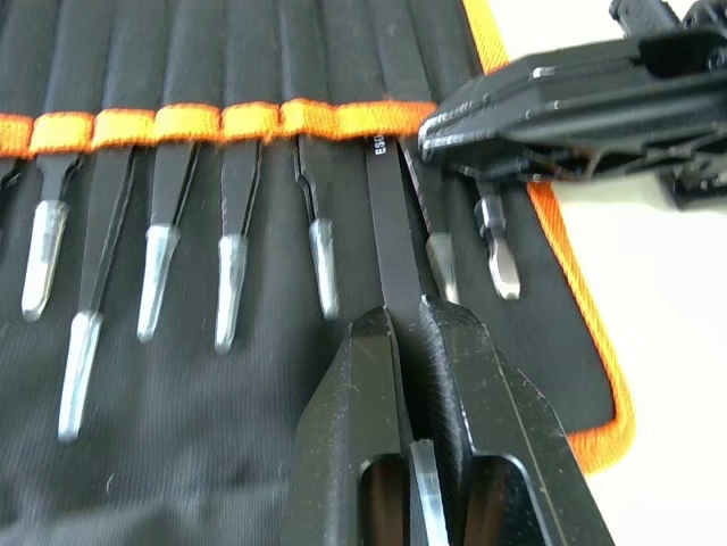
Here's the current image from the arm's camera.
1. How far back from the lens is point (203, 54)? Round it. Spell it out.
twelve centimetres
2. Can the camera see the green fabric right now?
no
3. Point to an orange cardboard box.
not in frame
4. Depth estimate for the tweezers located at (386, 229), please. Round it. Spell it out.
eleven centimetres
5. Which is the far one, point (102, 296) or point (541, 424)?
point (102, 296)
